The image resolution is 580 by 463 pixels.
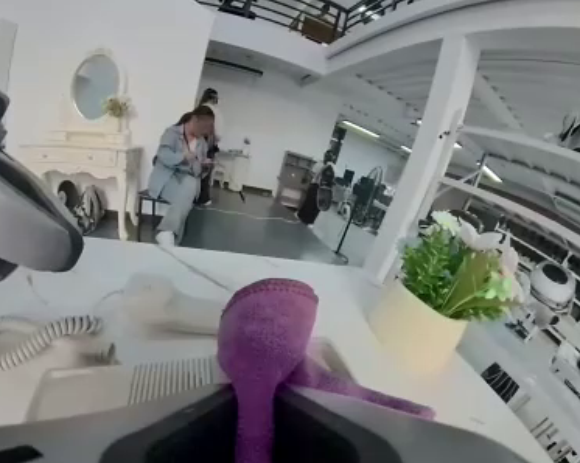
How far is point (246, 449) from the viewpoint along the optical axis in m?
0.07

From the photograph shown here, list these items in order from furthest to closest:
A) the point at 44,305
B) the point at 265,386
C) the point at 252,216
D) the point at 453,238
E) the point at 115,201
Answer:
the point at 252,216 → the point at 115,201 → the point at 453,238 → the point at 44,305 → the point at 265,386

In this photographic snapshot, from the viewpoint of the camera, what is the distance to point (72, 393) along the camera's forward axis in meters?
0.08

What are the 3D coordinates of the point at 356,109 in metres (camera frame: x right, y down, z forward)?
(1.519, -2.749, 5.069)

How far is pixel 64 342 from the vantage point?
12.8 cm

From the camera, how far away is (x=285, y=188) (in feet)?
17.69

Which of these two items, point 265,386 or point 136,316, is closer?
point 265,386

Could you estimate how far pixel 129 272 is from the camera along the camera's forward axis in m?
0.26

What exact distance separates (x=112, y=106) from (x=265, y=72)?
140.87 inches

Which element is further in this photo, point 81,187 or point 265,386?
point 81,187

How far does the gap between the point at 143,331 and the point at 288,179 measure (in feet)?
17.39

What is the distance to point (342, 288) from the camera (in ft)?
1.33

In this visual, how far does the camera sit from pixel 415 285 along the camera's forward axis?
0.913 ft

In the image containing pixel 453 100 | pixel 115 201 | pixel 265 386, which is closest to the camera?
pixel 265 386

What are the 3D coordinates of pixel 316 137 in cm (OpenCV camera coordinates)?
(59.6, -206.7, 510.5)

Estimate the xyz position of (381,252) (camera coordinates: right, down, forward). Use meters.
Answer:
(0.811, 0.171, 2.024)

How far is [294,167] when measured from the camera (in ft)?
17.23

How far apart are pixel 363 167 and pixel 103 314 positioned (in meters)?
6.08

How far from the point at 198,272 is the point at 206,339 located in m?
0.14

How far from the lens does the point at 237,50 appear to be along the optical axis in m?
3.26

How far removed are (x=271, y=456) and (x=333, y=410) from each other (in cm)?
3.5

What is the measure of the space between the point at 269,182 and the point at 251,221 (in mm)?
2146

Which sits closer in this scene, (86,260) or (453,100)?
(86,260)
